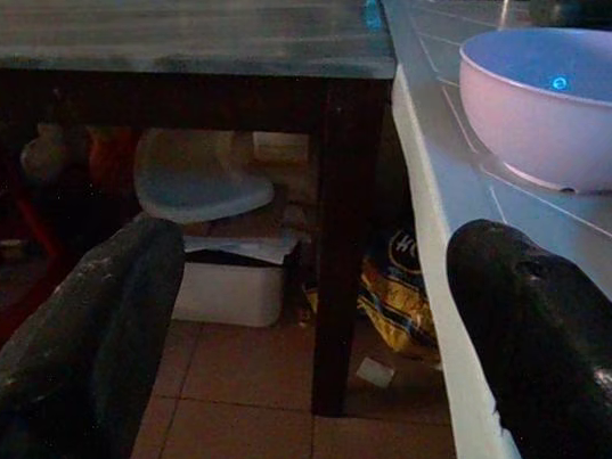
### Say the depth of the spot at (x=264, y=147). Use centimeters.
100 centimeters

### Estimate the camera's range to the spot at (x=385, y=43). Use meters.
0.47 meters

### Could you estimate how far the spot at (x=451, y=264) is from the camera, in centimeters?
10 centimeters

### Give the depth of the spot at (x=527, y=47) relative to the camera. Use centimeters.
29 centimeters

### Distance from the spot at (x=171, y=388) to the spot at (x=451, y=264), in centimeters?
90 centimeters

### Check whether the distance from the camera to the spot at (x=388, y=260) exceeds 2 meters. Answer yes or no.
no

